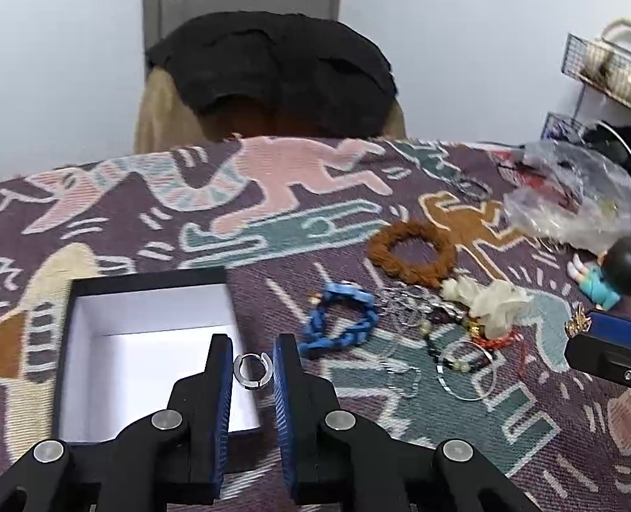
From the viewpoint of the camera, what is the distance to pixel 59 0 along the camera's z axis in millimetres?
988

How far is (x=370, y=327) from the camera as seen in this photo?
288 mm

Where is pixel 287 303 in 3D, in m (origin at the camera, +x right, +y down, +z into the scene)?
(-0.022, 0.038, 0.306)

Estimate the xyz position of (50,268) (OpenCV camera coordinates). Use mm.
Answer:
(-234, 12, 285)

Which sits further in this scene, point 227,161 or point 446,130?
point 446,130

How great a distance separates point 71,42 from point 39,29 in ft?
0.510

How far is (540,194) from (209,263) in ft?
1.446

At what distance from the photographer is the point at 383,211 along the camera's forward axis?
43.3 centimetres

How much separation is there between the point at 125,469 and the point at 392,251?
0.339 metres

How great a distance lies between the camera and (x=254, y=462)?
0.662 feet

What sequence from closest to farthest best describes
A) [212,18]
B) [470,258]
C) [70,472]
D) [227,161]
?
1. [70,472]
2. [470,258]
3. [227,161]
4. [212,18]

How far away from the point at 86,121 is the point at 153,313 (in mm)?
1553

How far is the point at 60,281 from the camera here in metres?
0.276

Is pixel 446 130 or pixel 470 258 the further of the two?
pixel 446 130

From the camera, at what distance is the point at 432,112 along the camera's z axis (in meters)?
1.255

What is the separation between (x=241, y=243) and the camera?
35.4 cm

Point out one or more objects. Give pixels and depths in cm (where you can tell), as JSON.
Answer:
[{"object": "open black box", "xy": [147, 356], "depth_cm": 24.0}, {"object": "patterned purple cloth", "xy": [135, 218], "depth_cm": 35.8}, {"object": "small silver ring", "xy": [249, 370]}]

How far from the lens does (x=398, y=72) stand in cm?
134.5
